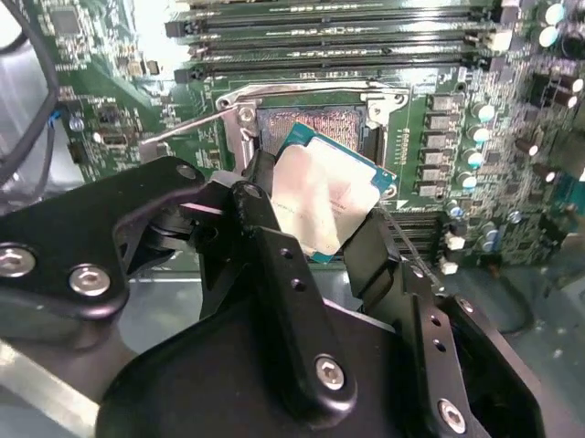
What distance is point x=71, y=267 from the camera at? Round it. Its depth is about 0.06 metres.
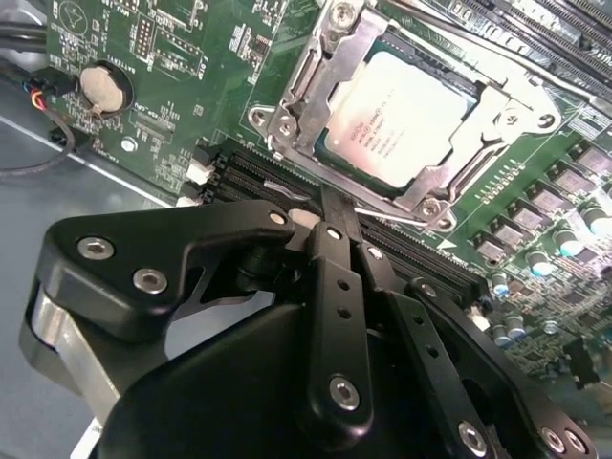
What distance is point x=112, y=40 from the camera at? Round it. Its depth is about 0.16 metres.
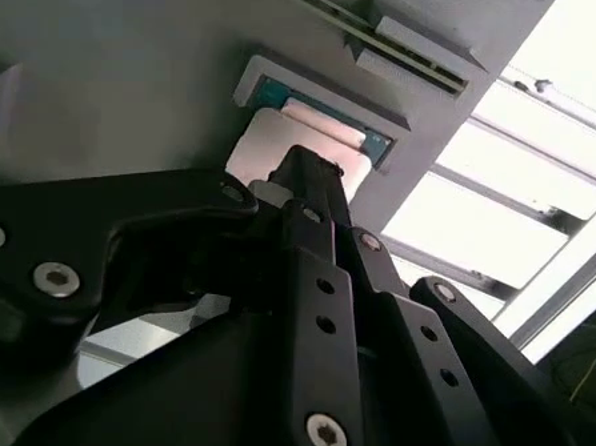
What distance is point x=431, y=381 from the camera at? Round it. Its depth is about 0.08 metres.
